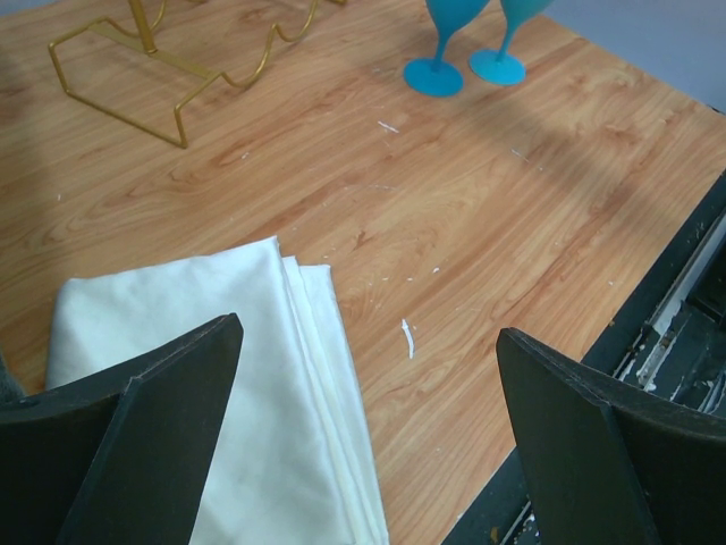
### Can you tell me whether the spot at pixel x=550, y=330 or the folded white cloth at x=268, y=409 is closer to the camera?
folded white cloth at x=268, y=409

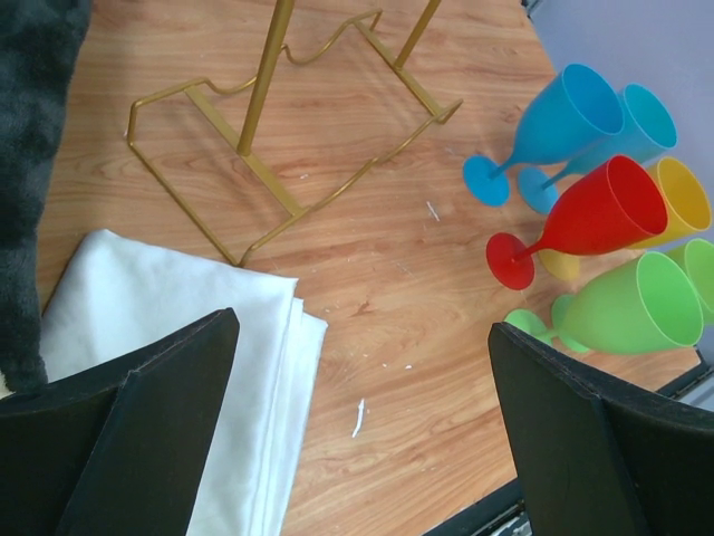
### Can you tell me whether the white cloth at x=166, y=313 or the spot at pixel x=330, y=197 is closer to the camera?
white cloth at x=166, y=313

